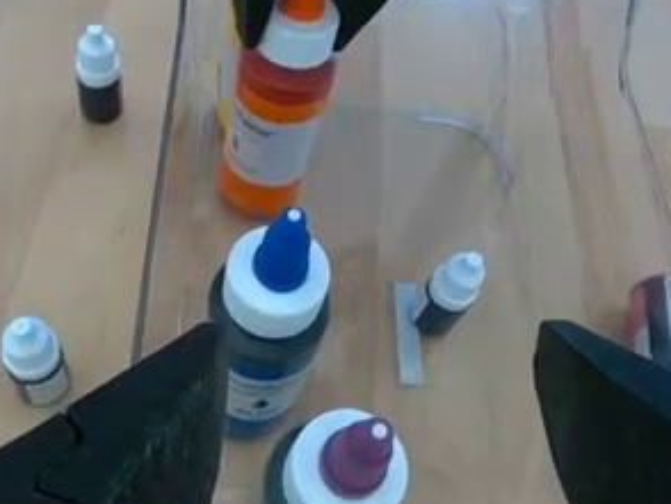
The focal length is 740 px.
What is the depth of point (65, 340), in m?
0.276
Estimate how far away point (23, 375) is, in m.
0.239
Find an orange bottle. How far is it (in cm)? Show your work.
Location: (284, 69)
Endpoints: (237, 69), (329, 86)
Apparent span = sqrt((329 - 237)^2 + (86 - 69)^2) = 94 px
Physical span ≈ 3.3 cm
Distance = focal length * physical span / apparent span = 740 * 3.3 / 94 = 26.0 cm
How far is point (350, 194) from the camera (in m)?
0.334
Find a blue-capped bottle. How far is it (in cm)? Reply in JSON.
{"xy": [270, 286], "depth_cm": 18.8}
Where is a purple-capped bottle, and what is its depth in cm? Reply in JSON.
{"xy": [336, 482], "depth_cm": 16.2}
